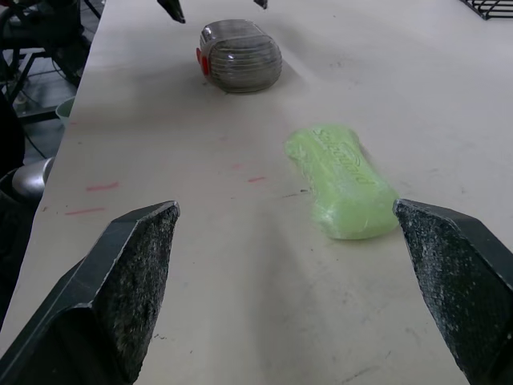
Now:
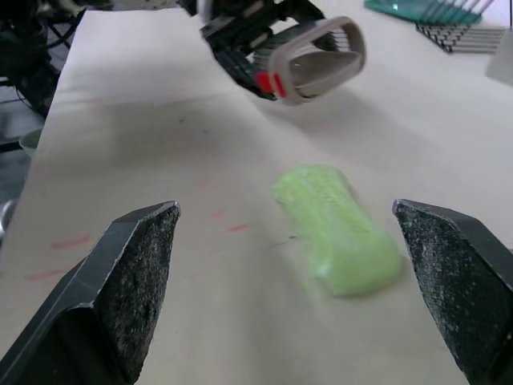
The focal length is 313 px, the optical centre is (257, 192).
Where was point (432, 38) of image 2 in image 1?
[469, 2]
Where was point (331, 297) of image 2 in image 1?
[333, 241]
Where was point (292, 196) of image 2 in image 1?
[305, 151]
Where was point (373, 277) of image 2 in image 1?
[373, 223]
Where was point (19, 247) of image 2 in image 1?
[59, 189]
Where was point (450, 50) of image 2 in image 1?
[487, 16]
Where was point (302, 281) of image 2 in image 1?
[308, 226]
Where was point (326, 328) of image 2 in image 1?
[326, 265]
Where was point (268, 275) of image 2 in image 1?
[276, 220]
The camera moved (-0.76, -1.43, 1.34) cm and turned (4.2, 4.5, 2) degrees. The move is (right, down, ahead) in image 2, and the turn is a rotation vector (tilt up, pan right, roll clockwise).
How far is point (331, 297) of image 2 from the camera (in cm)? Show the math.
Match in image 1: (333, 241)
Lens distortion: small
With the camera's turn undone = (333, 241) rotated by (-4.2, -4.5, -2) degrees = (310, 262)
Parallax in y = 262 - 297 = -35 px
Pixels from centre = 262 - 192 = 70 px
Depth = (focal length * move down - pixels from centre * move ahead) / parallax = (313 * (-1.43) - 70 * 1.34) / (-35) = (-447.59 - 93.8) / (-35) = -541.39 / (-35) = 15.5 cm
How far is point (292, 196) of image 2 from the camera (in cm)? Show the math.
Match in image 1: (305, 151)
Lens distortion: small
With the camera's turn undone = (305, 151) rotated by (-4.2, -4.5, -2) degrees = (279, 173)
Parallax in y = 173 - 196 = -23 px
Pixels from centre = 173 - 192 = -19 px
Depth = (focal length * move down - pixels from centre * move ahead) / parallax = (313 * (-1.43) - (-19) * 1.34) / (-23) = (-447.59 - (-25.46)) / (-23) = -422.13 / (-23) = 18.4 cm
